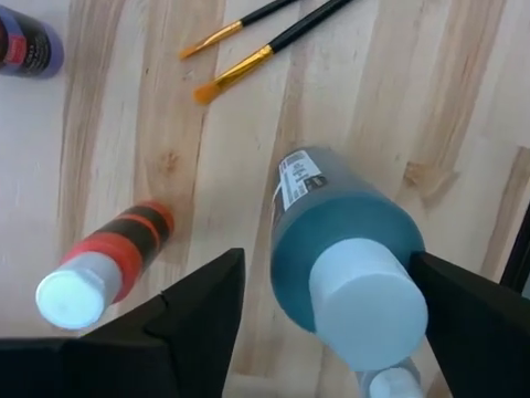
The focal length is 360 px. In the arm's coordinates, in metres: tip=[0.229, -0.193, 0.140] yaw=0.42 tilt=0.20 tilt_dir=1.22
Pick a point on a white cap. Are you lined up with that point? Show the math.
White cap: at (350, 290)
Where the gripper would land: (328, 264)
Error right in the image ≈ -0.003 m
Error up in the image ≈ 0.007 m (measured parallel to the ground, though from here the point appears below the landing spot)
Image right, in the arm's axes = (cos(yaw), sin(yaw)) = (cos(0.42), sin(0.42)) = (0.913, 0.408)
Image up, in the arm's axes = (-sin(yaw), cos(yaw)) = (-0.408, 0.913)
Move = error right · image right + error up · image up = -0.003 · (0.913, 0.408) + 0.007 · (-0.408, 0.913) = (-0.006, 0.005) m
Goal = tip + move = (0.229, -0.193) + (-0.006, 0.005) = (0.223, -0.188) m
Distance to move = √((-0.006)² + 0.005²) = 0.008 m
Lined up (within 0.02 m)? 0.008 < 0.02, so yes
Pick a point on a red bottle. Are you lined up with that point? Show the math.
Red bottle: at (105, 265)
Where the gripper would land: (328, 264)
Error right in the image ≈ -0.087 m
Error up in the image ≈ -0.018 m
Image right, in the arm's axes = (cos(yaw), sin(yaw)) = (cos(0.42), sin(0.42)) = (0.913, 0.408)
Image up, in the arm's axes = (-sin(yaw), cos(yaw)) = (-0.408, 0.913)
Move = error right · image right + error up · image up = -0.087 · (0.913, 0.408) + (-0.018) · (-0.408, 0.913) = (-0.072, -0.052) m
Goal = tip + move = (0.229, -0.193) + (-0.072, -0.052) = (0.157, -0.245) m
Distance to move = √((-0.072)² + (-0.052)²) = 0.089 m
Lined up (within 0.02 m)? 0.089 ≥ 0.02, so no
